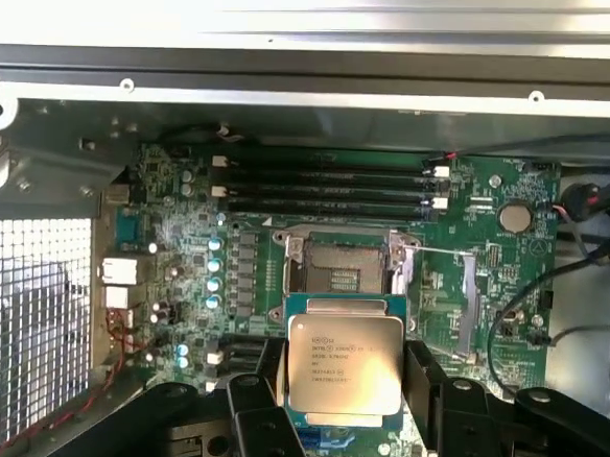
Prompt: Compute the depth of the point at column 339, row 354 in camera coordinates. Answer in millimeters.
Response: About 139 millimeters from the camera.

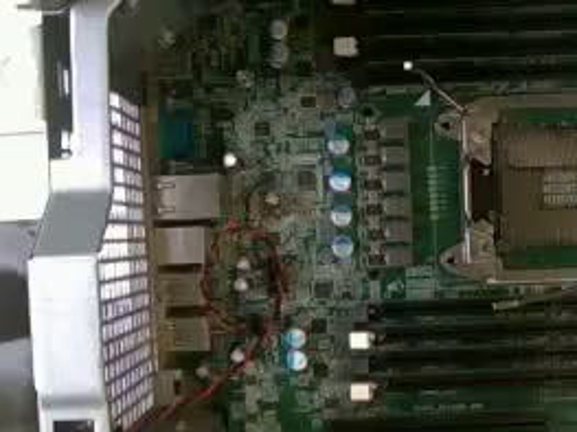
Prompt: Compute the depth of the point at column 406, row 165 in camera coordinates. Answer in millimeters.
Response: About 354 millimeters from the camera.

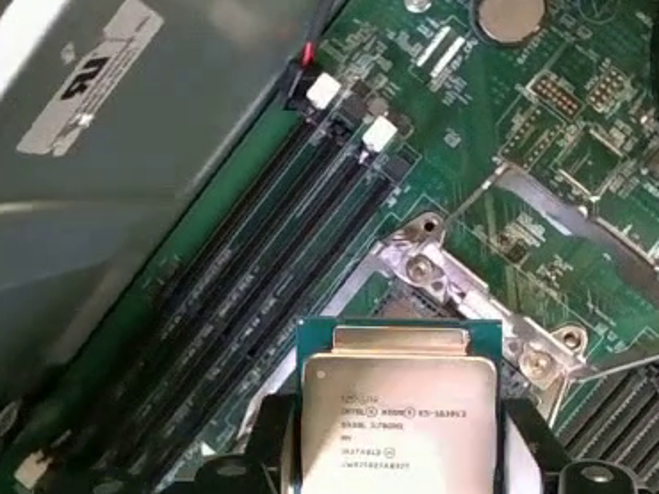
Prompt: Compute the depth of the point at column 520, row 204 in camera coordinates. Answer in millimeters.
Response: About 216 millimeters from the camera.

